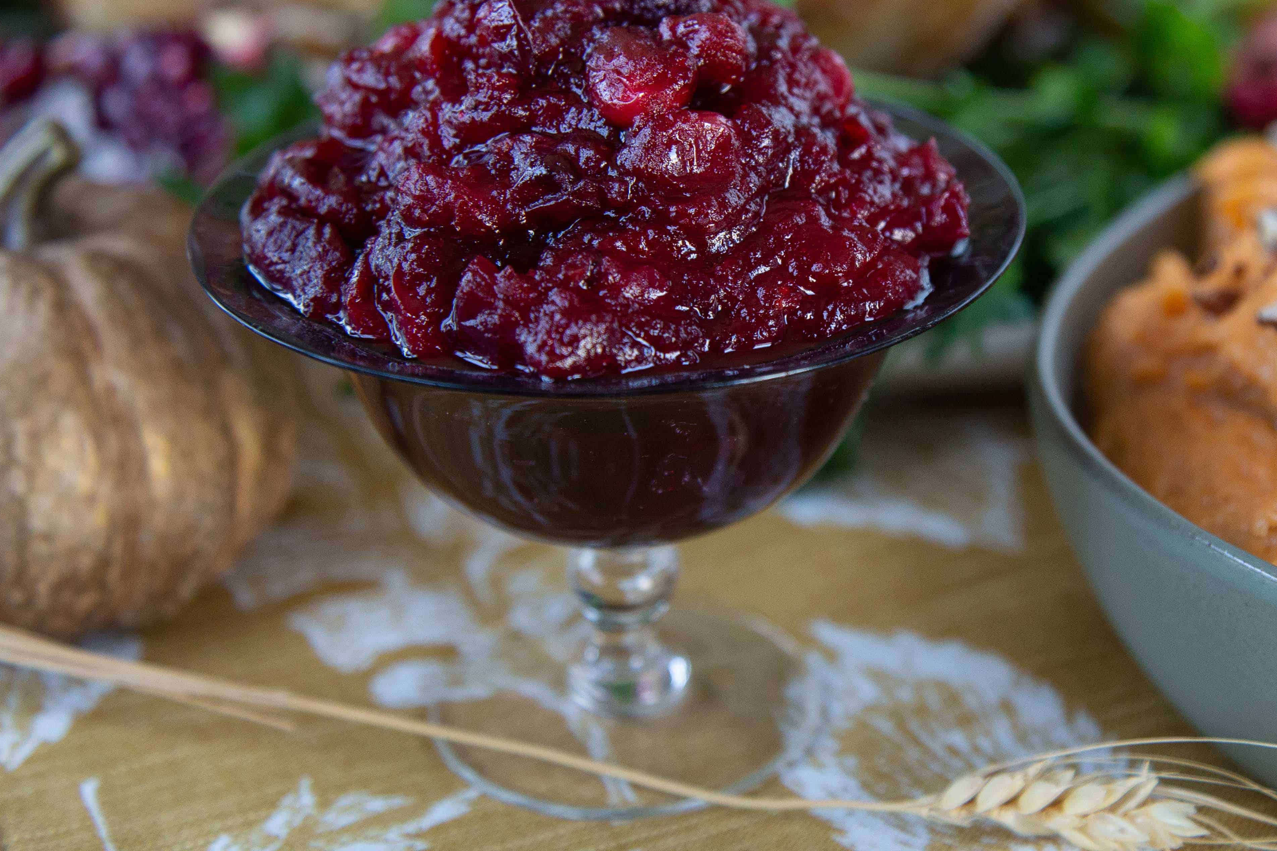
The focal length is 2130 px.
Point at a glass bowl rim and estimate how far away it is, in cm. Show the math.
Pixel: (687, 379)
Opposite edges: (225, 305), (1009, 262)
Size in pixels = sqrt((1009 - 225)**2 + (305 - 262)**2) = 785 px
True size ~ 9.6 cm
Depth = focal length * true size / size in pixels = 2130 * 9.6 / 785 = 26.0 cm
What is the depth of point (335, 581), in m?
0.339
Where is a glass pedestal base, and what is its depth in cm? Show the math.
Pixel: (670, 743)
Opposite edges: (454, 769), (813, 692)
Size in pixels = sqrt((813 - 454)**2 + (769 - 692)**2) = 367 px
True size ~ 5.2 cm
Depth = focal length * true size / size in pixels = 2130 * 5.2 / 367 = 30.2 cm
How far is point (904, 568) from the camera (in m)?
0.342
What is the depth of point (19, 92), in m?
0.457
